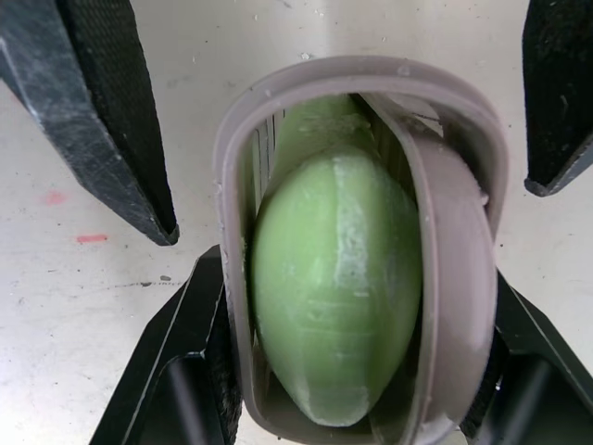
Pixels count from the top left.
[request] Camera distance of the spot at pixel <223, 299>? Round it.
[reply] 0.07 m.
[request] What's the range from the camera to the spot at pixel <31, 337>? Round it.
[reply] 0.14 m.
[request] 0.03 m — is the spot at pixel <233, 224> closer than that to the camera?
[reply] No.
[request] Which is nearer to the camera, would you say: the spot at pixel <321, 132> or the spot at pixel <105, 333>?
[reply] The spot at pixel <321, 132>.
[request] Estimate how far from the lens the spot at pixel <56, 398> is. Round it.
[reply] 0.15 m.
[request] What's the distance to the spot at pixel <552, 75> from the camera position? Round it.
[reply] 0.07 m.
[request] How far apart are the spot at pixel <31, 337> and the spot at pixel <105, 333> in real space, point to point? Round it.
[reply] 0.03 m.
